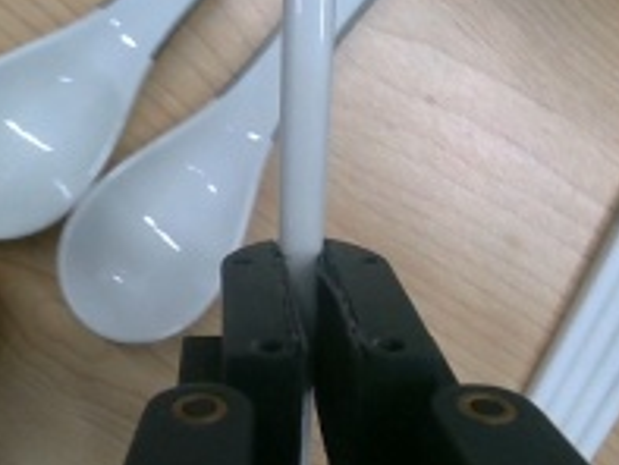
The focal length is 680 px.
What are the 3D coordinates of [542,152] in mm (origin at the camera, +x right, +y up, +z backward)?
(65, 22, -202)

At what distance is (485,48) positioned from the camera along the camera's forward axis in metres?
0.20

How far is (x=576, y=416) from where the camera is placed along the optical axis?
0.21 metres

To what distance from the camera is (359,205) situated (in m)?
0.20

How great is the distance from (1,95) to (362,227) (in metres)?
0.10

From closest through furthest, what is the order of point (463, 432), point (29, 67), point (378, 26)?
1. point (463, 432)
2. point (29, 67)
3. point (378, 26)

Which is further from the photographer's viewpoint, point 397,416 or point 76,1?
point 76,1

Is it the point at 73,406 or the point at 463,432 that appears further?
the point at 73,406

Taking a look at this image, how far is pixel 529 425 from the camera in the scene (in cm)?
7.1

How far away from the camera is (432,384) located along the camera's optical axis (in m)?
0.08

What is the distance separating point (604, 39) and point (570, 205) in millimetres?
47

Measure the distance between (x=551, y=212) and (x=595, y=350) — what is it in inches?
1.65

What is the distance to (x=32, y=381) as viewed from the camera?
0.19 metres

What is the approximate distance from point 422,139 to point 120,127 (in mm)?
84

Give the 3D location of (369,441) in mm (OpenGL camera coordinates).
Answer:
(7, -24, -77)

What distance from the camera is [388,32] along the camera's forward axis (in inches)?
7.60

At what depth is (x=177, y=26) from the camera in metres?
0.17

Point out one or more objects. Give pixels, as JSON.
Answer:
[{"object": "single chopstick", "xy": [303, 73]}]
